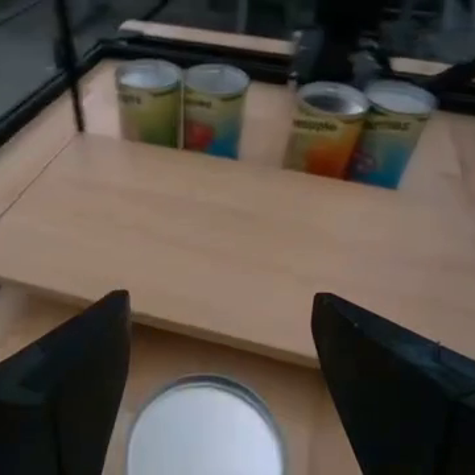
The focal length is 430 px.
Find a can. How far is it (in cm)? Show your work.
Pixel: (202, 425)
Edge pixels: (131, 424), (275, 424)
Apparent size = 275 - 131 = 144 px
Physical size ~ 6.0 cm
Depth = focal length * physical size / apparent size = 430 * 6.0 / 144 = 17.9 cm
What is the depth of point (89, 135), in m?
0.432
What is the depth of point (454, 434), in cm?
6.0
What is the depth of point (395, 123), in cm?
39.5
